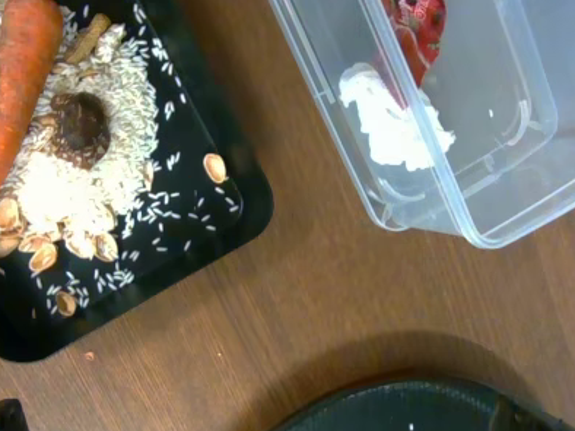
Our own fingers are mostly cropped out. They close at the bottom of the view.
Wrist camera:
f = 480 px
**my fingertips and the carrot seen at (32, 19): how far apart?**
26.2 cm

